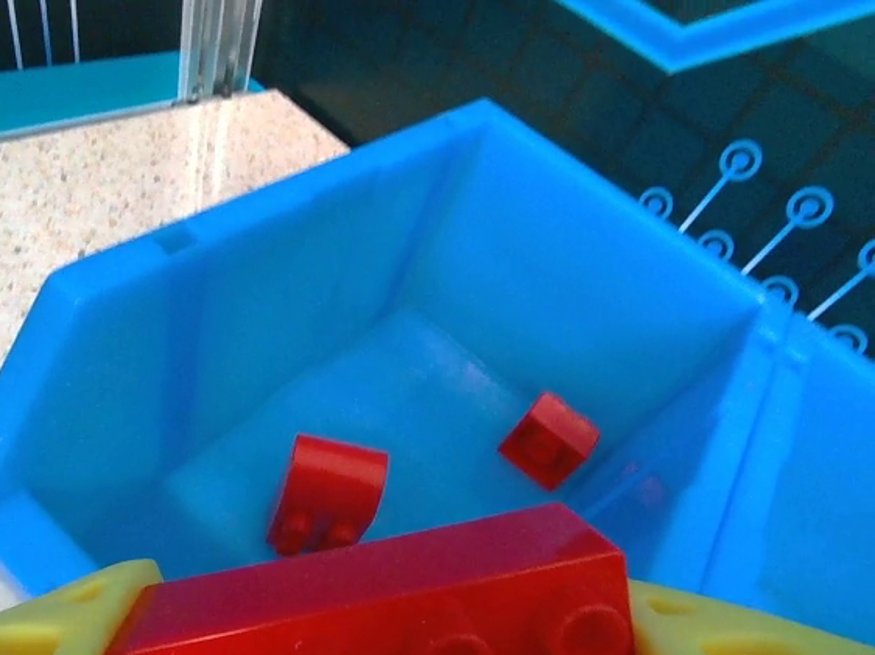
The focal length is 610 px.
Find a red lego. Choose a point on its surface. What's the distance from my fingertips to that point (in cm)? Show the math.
Where the fingertips would meet: pixel (388, 605), depth ~ 9.3 cm
Red lego: pixel (377, 638), depth ~ 6.8 cm
Ahead = object depth - fingertip depth = 6.8 - 9.3 = -2.5 cm
Right of the fingertips ~ -0.2 cm
Down from the fingertips ~ -0.6 cm
Total distance = sqrt(ahead**2 + right**2 + down**2) = sqrt((-2.5)**2 + (-0.2)**2 + (-0.6)**2) = 2.6 cm
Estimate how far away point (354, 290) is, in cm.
25.5
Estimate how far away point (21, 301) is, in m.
0.260
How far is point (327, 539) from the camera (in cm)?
21.0
